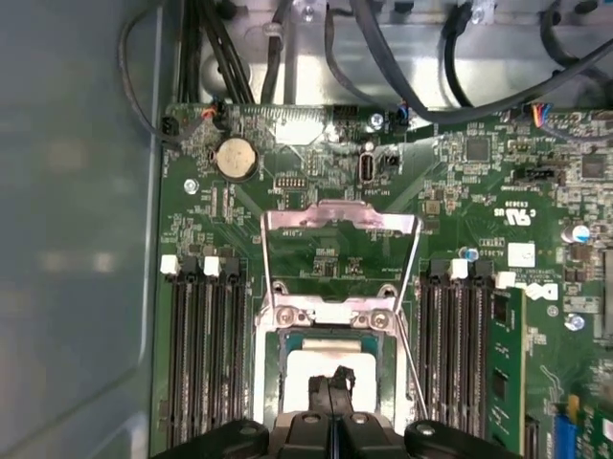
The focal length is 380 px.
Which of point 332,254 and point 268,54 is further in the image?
point 268,54

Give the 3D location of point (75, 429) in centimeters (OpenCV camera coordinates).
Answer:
(-8.4, 7.2, 13.7)

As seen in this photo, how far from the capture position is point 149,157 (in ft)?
0.624

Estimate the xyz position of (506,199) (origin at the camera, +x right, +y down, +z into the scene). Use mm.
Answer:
(102, -18, 192)

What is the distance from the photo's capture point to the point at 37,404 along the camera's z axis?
0.387 ft

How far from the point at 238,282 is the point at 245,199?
43 millimetres

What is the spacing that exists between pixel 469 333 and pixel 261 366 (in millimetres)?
105

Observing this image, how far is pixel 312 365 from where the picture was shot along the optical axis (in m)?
0.184

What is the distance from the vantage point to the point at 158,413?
0.630 feet

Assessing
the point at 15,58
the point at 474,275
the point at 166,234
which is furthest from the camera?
the point at 166,234

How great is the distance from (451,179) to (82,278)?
172mm

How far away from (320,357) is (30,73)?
0.513 feet

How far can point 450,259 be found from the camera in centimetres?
17.9

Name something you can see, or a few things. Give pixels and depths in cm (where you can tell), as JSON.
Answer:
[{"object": "cpu", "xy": [305, 361], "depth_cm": 18.4}, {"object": "raised load plate", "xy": [340, 225]}, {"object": "green memory stick", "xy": [505, 363], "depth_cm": 16.9}]

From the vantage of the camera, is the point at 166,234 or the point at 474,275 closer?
the point at 474,275

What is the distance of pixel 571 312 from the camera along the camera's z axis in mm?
189

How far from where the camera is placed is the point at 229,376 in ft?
0.628

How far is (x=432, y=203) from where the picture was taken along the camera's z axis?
19.1 centimetres
